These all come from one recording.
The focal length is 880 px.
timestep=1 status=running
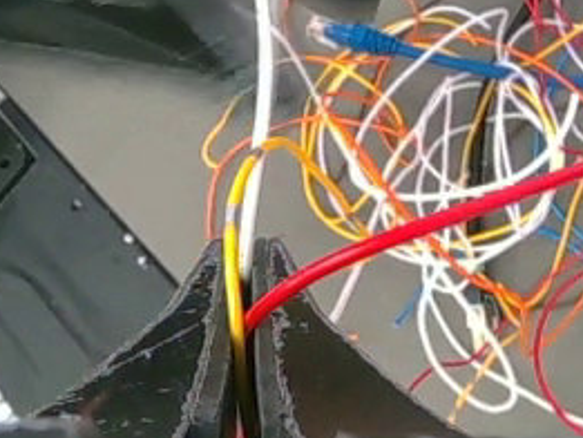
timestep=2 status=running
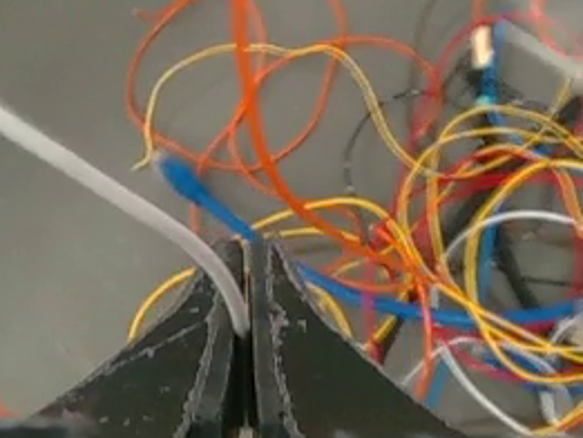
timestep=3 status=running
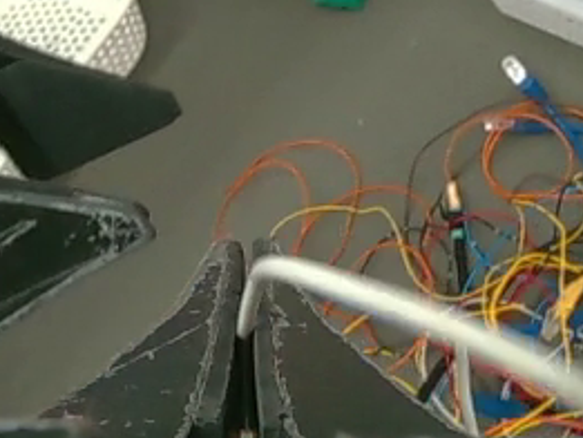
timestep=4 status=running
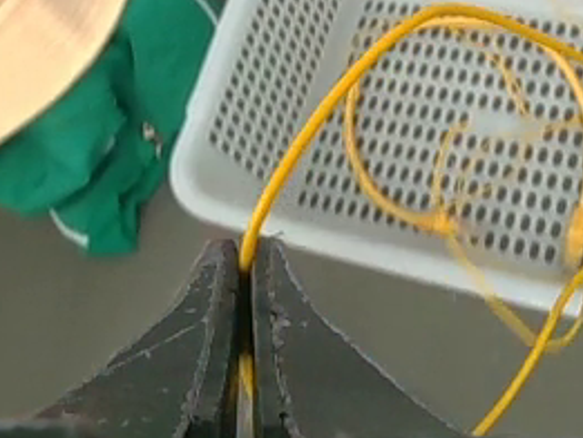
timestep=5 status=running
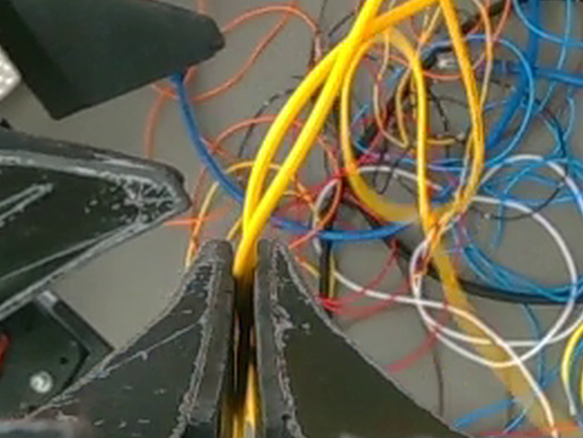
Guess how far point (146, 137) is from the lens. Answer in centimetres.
62.6 cm

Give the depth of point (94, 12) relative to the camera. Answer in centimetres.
30.1 cm

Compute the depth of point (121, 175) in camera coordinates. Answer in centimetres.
22.8 cm

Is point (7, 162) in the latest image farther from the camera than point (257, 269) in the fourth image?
Yep

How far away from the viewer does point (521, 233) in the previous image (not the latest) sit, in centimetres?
56.0 cm

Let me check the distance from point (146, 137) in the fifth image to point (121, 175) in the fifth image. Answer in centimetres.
40.5 cm

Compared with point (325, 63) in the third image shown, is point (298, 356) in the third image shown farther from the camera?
Nope

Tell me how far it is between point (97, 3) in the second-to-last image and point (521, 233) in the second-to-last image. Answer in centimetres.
31.6 cm

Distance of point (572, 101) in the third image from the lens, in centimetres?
66.8 cm

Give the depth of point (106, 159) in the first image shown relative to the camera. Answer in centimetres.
50.3 cm

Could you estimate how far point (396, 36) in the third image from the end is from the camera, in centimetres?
73.4 cm

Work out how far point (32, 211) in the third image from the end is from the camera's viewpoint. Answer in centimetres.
25.9 cm

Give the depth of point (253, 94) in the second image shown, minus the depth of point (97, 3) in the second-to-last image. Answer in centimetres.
-12.4 cm

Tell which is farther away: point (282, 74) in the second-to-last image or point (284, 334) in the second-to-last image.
Point (282, 74) in the second-to-last image

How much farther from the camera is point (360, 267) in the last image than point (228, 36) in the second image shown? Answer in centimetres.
8.0 cm

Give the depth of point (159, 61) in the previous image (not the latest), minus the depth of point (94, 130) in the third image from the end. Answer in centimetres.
25.7 cm

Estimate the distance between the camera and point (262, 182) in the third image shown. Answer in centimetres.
70.8 cm

